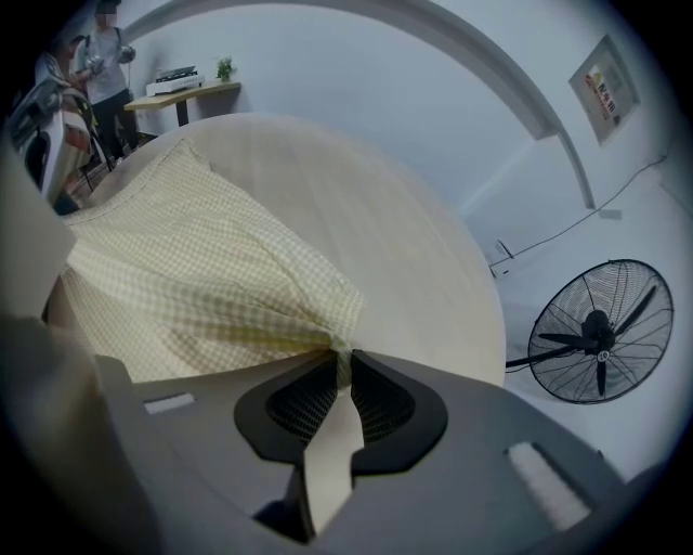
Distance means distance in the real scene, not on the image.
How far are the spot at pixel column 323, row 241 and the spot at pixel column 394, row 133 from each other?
994 millimeters
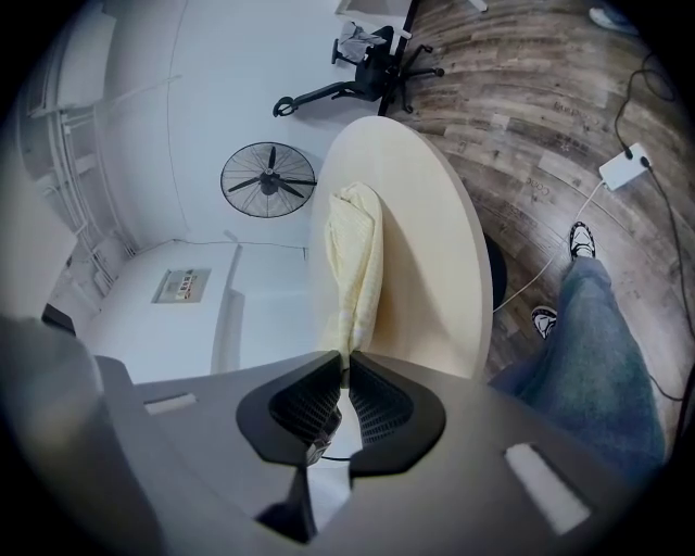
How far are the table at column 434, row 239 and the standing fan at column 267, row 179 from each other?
1434 millimeters
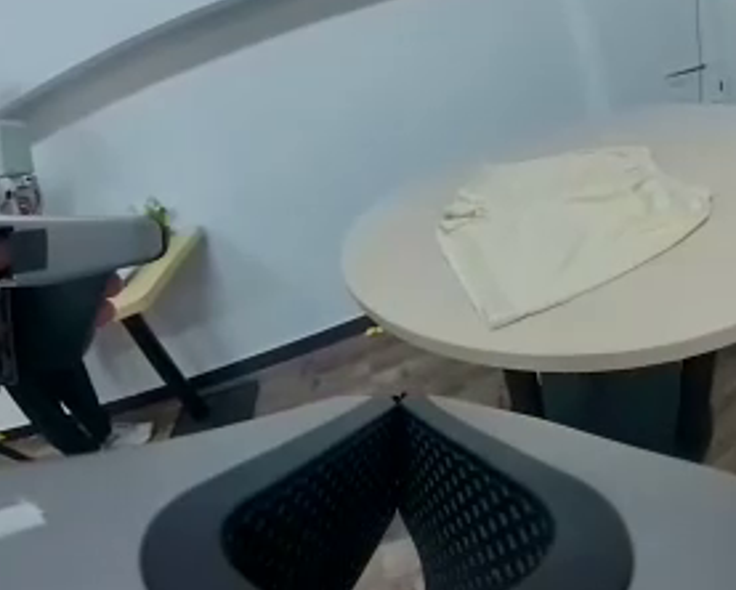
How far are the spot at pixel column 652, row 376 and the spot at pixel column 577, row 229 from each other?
845 millimeters
